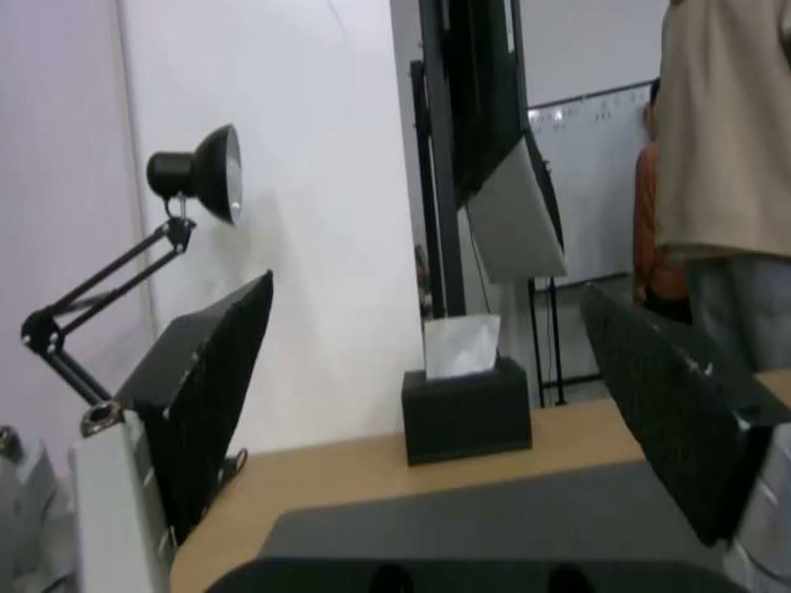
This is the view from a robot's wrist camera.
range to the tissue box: 638 mm
